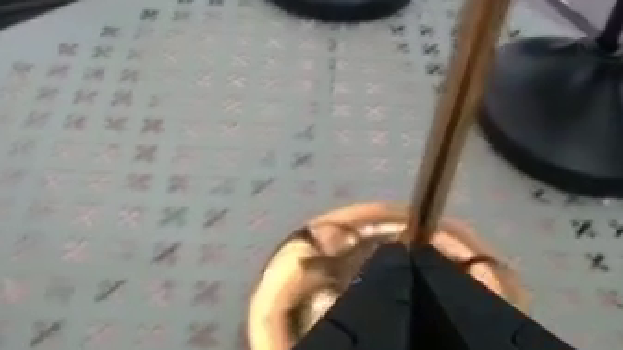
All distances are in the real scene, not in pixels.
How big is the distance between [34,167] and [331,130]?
8.6cm

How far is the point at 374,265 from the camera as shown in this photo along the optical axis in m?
0.093

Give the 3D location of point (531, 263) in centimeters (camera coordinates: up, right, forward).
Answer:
(-2.4, 5.9, 15.7)

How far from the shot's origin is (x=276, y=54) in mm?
211

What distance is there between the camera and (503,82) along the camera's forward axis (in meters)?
0.191

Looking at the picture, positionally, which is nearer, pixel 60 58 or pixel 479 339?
pixel 479 339

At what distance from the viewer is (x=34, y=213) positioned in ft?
0.530

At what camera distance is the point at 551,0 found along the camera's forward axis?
212.0cm

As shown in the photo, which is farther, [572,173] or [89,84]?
[89,84]

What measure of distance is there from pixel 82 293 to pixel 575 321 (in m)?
0.121

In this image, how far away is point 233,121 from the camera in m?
0.188

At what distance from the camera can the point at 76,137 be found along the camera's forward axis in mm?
180

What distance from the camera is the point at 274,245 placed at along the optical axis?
0.520 ft

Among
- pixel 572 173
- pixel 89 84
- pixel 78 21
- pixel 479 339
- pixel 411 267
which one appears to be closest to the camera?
pixel 479 339

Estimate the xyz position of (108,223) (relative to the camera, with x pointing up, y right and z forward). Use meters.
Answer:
(-0.013, -0.053, 0.161)

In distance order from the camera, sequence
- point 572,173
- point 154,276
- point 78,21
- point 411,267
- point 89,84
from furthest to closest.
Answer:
point 78,21, point 89,84, point 572,173, point 154,276, point 411,267

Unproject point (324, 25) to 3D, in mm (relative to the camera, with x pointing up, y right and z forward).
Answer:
(56, 5, 224)

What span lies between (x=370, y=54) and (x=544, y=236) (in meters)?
0.090

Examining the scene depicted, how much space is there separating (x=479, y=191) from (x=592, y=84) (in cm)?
4.8

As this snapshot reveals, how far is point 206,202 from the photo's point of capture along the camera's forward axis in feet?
0.547

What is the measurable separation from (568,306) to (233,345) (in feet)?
0.276

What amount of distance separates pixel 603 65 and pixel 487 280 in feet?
0.278

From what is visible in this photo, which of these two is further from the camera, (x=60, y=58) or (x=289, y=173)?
(x=60, y=58)
